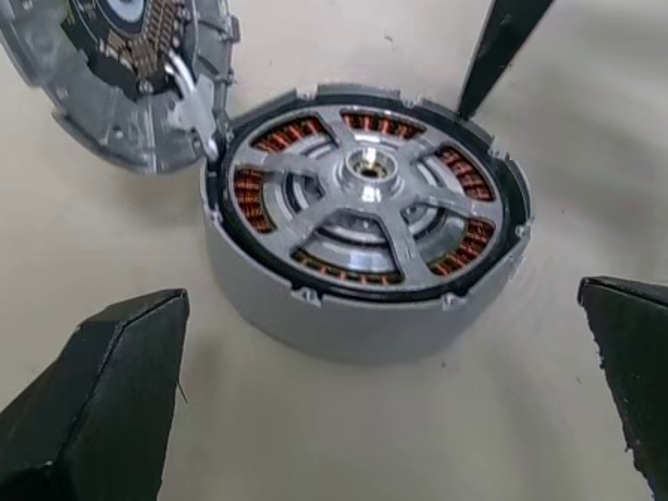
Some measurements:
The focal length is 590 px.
Operator: farther from camera: the spot at (236,190) or the spot at (664,452)?
Robot: spot at (236,190)
Operator: What's the length of the vector from the spot at (522,8) to the motor housing seen at (366,219), in m? Round it. Leave out the unit.
Robot: 0.08
Operator: The motor housing seen at (366,219) or the spot at (628,180): which one is farther away from the camera?
Robot: spot at (628,180)
Operator: Relative to the camera, is the spot at (320,27) nearer than the spot at (477,343)?
Robot: No
Operator: Depth reading at the spot at (522,8), in m? Round it. Leave out the unit.
Robot: 0.17
